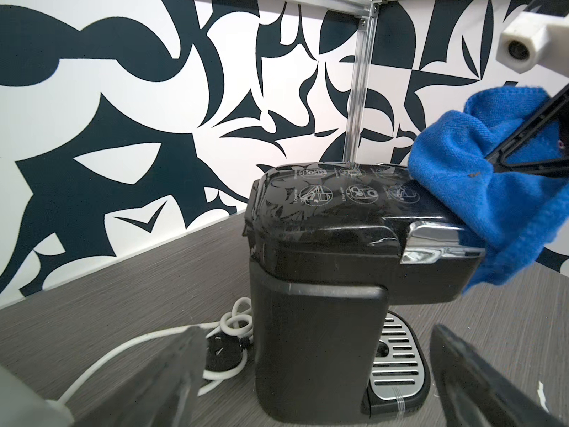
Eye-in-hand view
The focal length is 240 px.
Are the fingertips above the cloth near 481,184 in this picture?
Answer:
Nope.
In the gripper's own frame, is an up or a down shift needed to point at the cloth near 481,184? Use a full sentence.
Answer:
In gripper coordinates, the vertical direction toward the cloth near 481,184 is up.
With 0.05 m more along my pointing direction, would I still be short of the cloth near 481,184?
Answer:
yep
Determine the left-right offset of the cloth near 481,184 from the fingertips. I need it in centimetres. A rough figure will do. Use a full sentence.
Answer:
The side-to-side move that centers the gripper on the cloth near 481,184 is 11 cm to the right.
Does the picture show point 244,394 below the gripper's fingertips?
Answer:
Yep.
